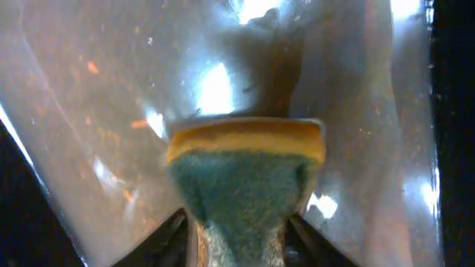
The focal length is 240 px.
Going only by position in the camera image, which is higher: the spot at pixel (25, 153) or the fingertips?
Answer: the spot at pixel (25, 153)
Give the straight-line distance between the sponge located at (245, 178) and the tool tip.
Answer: 0.025 meters
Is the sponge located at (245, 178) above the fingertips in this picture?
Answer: yes
